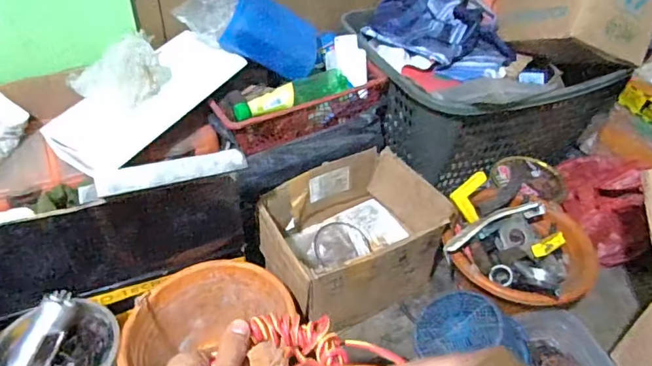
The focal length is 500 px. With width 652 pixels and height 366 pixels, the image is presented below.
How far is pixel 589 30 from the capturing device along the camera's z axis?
36.16 inches

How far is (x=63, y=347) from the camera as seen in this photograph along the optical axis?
71.2cm

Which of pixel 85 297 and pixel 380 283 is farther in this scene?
pixel 380 283

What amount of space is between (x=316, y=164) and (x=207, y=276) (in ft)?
0.977

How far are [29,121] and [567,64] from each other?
1030 millimetres

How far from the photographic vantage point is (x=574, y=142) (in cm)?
109.9

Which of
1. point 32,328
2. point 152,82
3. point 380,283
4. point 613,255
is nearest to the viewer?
point 32,328

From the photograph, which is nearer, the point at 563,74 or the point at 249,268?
the point at 249,268

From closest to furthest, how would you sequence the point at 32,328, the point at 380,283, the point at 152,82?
the point at 32,328
the point at 152,82
the point at 380,283

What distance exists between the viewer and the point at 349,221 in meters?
1.022

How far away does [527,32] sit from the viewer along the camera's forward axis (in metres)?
1.013

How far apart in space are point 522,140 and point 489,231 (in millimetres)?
268

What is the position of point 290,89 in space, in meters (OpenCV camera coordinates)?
(-0.063, -0.166, 0.882)

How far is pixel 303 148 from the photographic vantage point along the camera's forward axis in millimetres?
956

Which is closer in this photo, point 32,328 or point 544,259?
point 32,328

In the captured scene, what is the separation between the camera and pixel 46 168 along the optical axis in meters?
0.826

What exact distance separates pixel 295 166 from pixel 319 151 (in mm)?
55

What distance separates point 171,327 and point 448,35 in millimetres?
803

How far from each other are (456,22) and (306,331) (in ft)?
2.954

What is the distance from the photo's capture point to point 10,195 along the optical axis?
782mm

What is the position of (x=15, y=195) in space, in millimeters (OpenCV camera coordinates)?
(-490, 20, 783)

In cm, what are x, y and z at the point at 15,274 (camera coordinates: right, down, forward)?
(-43.7, 12.9, 70.0)

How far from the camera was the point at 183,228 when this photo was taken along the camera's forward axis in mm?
787
